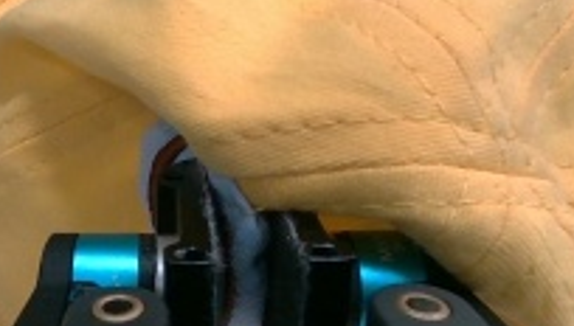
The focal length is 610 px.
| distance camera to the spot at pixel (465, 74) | 9 cm. |
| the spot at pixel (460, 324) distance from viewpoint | 7 cm. |
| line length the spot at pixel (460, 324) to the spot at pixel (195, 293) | 3 cm. |
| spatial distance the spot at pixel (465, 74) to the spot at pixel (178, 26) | 4 cm. |
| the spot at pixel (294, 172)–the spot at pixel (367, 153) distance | 1 cm. |
